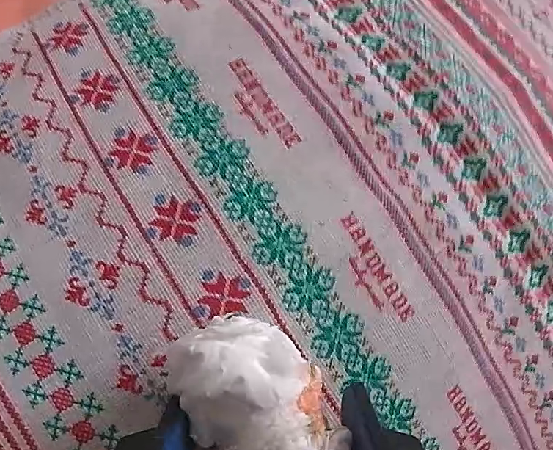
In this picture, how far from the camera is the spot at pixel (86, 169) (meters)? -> 0.136
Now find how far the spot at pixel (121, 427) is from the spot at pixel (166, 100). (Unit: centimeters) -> 10.7
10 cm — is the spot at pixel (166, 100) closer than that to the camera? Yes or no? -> no
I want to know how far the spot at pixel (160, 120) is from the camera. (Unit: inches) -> 5.8
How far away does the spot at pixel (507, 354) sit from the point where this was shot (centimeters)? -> 15.2
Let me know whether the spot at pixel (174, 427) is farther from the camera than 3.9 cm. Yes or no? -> yes
